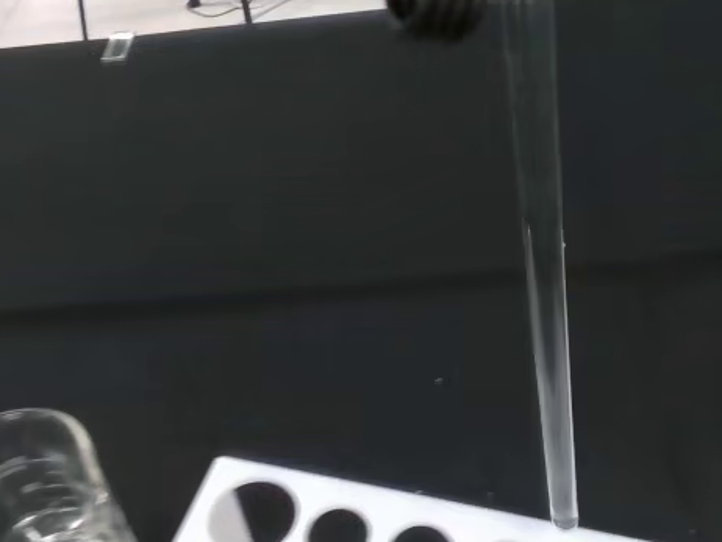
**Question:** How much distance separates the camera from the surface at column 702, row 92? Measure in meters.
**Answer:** 0.642 m, roughly.

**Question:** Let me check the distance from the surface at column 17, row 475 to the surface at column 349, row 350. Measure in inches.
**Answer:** I'd say 7.1 in.

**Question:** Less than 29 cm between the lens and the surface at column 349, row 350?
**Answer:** no

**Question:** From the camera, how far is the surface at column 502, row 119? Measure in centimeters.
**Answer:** It's roughly 64.5 cm from the lens.

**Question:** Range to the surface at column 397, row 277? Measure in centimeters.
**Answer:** Maybe 54.0 cm.

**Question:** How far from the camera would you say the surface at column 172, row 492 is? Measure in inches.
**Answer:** Approximately 17.7 in.

